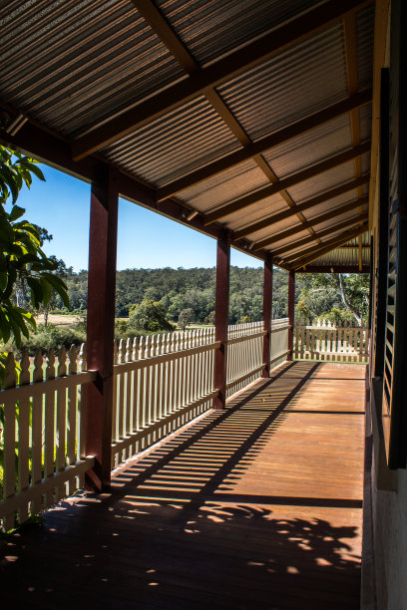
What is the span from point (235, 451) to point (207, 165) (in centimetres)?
324

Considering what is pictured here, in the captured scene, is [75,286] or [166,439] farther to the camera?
[75,286]

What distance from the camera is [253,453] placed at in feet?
19.2

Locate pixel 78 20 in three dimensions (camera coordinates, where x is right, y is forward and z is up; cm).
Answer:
(-68, 276, 155)

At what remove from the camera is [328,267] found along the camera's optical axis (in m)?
16.9

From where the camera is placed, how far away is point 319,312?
36438 millimetres

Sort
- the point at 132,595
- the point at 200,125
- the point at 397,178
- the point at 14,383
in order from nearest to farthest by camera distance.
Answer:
the point at 397,178 → the point at 132,595 → the point at 14,383 → the point at 200,125

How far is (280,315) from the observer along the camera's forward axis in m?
47.7

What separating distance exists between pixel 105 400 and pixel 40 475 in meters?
0.86

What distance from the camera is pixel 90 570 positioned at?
3.14 m

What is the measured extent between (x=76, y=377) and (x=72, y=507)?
1.05 metres

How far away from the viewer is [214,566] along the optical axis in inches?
128

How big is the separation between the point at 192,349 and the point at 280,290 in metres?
42.2

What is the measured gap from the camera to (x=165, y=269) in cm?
4950

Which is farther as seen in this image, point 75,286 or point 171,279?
point 171,279

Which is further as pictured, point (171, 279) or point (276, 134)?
point (171, 279)

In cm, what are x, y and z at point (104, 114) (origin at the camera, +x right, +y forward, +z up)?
(-72, 367, 138)

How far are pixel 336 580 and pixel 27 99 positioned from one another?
355cm

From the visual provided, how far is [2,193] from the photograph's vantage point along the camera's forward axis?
3.09 metres

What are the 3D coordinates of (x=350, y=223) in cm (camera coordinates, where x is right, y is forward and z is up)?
(333, 1150, 184)

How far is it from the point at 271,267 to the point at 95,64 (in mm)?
9781

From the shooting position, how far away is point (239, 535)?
12.2 ft

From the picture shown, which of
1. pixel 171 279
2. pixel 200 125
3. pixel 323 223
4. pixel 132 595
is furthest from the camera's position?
pixel 171 279
